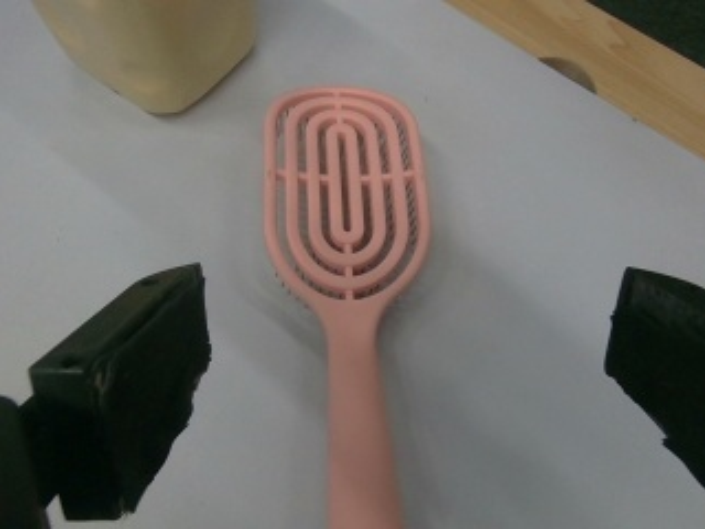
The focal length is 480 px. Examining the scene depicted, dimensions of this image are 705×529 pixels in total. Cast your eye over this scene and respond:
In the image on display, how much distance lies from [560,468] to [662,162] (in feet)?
0.604

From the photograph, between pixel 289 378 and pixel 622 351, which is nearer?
pixel 622 351

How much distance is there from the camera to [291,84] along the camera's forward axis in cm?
27.1

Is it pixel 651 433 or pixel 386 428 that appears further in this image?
pixel 651 433

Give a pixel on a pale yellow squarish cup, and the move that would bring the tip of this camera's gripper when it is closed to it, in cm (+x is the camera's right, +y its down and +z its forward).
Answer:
(150, 42), offset (-9.7, -10.2, 9.4)

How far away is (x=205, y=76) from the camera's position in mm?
245

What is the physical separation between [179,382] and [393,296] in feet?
0.426

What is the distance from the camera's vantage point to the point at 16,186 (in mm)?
236

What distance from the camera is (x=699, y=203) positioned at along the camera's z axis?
0.862 ft

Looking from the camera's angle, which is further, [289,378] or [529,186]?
[529,186]

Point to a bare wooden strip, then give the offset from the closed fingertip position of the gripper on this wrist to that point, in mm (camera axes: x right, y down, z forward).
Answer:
(664,100), offset (197, -116, 201)

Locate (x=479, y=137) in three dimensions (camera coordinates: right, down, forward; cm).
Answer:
(7.1, -7.1, 26.8)

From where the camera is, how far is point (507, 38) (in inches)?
12.72

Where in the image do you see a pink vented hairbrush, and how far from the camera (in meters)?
[346, 199], 0.215 meters

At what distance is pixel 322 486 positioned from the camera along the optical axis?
0.649 feet

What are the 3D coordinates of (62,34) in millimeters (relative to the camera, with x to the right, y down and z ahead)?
(-139, -110, 230)

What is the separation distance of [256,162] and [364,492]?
0.166 metres

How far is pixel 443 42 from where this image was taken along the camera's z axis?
0.292m

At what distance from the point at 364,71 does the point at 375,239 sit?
12.5 cm

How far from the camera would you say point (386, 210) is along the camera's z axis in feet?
0.701
